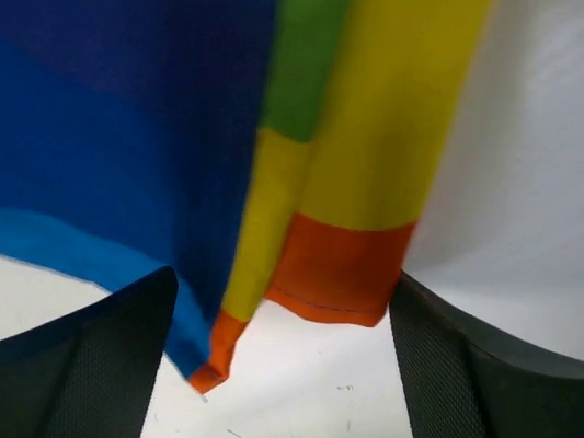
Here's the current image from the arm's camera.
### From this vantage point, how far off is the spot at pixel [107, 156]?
Approximately 13.2 cm.

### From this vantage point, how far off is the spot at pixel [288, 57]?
Approximately 9.5 cm.

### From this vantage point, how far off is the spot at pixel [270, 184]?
Approximately 11.4 cm.

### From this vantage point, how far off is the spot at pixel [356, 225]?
Approximately 11.5 cm.

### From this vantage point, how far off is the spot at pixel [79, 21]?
Approximately 10.5 cm.

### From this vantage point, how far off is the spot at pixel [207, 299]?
Approximately 15.0 cm.

